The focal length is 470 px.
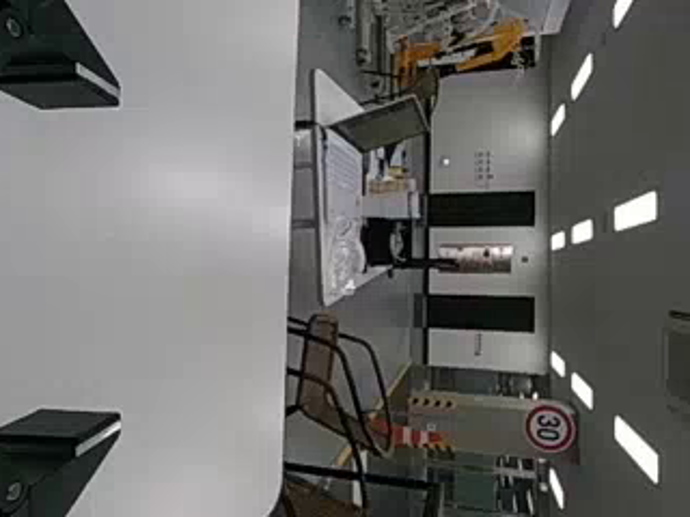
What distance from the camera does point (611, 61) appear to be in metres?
5.885

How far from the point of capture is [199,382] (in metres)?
0.472

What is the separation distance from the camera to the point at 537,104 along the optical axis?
1012.3cm

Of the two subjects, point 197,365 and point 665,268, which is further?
point 665,268

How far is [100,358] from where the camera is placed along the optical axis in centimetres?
34.9

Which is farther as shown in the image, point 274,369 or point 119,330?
point 274,369

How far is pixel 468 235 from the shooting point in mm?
10609

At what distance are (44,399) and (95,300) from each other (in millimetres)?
75

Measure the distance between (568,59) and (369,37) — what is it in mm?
5423

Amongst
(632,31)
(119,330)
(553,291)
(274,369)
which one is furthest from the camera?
(553,291)

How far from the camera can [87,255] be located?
0.337 metres

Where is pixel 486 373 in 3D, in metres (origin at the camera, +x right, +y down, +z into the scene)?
(3.149, 2.580, 10.505)

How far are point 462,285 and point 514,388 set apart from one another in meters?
2.511

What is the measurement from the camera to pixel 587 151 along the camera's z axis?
23.328 feet

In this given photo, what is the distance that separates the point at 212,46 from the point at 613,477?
6726 millimetres

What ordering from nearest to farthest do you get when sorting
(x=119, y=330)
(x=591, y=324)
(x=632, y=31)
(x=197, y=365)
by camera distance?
(x=119, y=330)
(x=197, y=365)
(x=632, y=31)
(x=591, y=324)

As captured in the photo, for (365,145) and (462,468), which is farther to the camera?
(462,468)

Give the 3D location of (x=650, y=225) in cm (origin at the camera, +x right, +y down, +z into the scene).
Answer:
(299.3, -32.9, 461.1)

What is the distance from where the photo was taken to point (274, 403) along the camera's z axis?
2.098ft

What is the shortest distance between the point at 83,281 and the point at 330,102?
40.85 inches

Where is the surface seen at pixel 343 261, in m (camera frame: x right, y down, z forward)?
(-0.004, 0.009, 1.326)

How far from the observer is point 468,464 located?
10423mm

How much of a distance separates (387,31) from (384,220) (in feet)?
15.325
